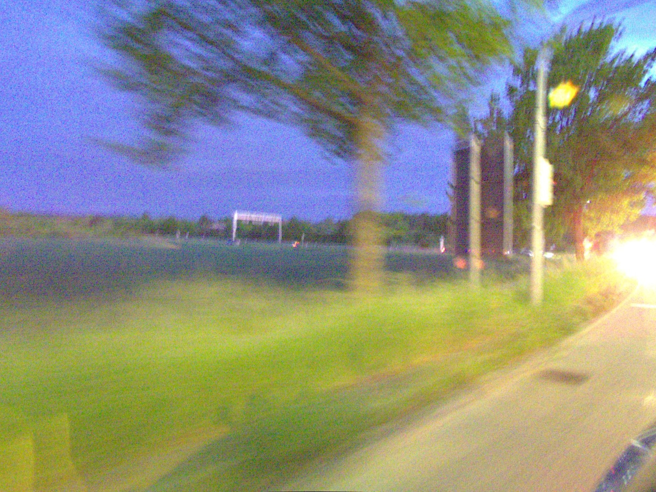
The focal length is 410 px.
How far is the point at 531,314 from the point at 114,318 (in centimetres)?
1267

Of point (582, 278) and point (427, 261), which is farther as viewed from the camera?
point (427, 261)

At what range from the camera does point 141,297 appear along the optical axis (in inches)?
736

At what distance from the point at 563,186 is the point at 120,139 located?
2028 cm

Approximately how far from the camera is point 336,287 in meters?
24.2

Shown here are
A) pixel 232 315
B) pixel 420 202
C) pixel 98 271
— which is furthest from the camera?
pixel 98 271

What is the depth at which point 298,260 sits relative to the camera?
5264 centimetres

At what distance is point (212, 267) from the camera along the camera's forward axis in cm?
3936

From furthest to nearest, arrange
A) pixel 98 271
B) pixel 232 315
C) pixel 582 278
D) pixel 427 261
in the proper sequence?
pixel 427 261
pixel 98 271
pixel 232 315
pixel 582 278

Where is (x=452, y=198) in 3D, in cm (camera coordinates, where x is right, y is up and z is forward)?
(328, 122, 1080)

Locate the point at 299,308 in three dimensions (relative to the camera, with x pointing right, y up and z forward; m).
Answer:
(-1.23, -2.54, 17.22)

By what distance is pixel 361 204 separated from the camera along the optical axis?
19.9ft

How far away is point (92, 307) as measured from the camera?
15.9 meters

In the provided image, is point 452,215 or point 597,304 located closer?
point 597,304

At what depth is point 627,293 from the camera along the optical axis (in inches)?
475

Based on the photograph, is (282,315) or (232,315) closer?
(232,315)

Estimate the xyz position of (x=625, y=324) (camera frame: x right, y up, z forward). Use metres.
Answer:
(5.85, -1.49, 8.22)

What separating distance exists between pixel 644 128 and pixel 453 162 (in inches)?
514

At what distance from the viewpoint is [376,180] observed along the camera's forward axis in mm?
6074

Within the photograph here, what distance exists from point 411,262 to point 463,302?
150 feet

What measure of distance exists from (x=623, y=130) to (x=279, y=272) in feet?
84.8

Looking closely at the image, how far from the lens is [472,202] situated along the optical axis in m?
10.0

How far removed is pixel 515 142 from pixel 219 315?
49.5 feet
